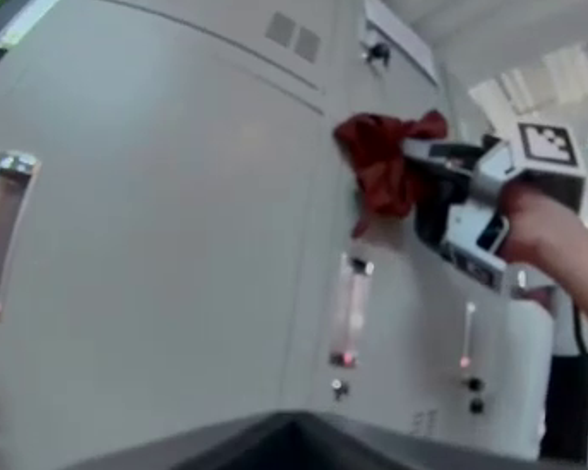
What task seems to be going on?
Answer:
Someone seems to be wiping down a cabinet with a cloth held in a gripper.
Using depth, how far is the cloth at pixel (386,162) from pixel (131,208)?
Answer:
0.250 metres.
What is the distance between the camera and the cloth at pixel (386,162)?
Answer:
0.280 metres.
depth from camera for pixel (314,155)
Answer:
0.256 metres.
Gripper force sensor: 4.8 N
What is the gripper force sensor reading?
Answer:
4.8 N
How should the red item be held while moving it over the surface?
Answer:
Grip it firmly and press lightly.
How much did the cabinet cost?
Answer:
Can't tell from the photo.
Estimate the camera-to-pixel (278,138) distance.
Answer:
0.237 metres.
